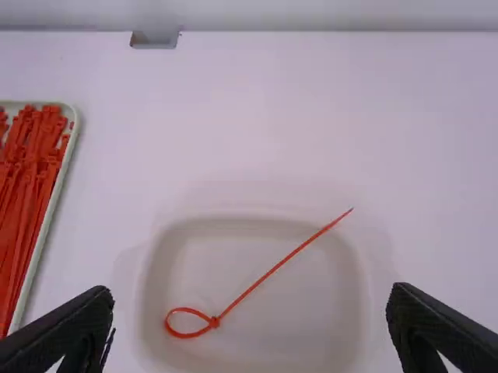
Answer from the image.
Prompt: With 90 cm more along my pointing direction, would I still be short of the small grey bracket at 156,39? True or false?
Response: false

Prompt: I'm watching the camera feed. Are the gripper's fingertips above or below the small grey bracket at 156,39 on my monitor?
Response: below

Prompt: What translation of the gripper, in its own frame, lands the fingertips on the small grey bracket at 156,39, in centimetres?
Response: left 13, up 8, forward 39

